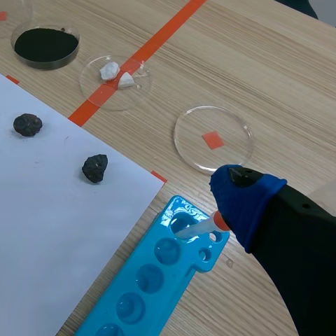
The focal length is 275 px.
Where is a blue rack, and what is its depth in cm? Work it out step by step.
Pixel: (158, 280)
Endpoints: (124, 263), (178, 301)
Apparent size = sqrt((178 - 124)**2 + (301 - 263)**2) = 66 px
Actual size ~ 5.0 cm
Distance from the camera = focal length * actual size / apparent size = 275 * 5.0 / 66 = 20.8 cm
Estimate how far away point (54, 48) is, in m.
0.352
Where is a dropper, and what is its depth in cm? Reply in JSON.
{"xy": [207, 227], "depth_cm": 17.0}
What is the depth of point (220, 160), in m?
0.300
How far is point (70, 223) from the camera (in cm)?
26.0
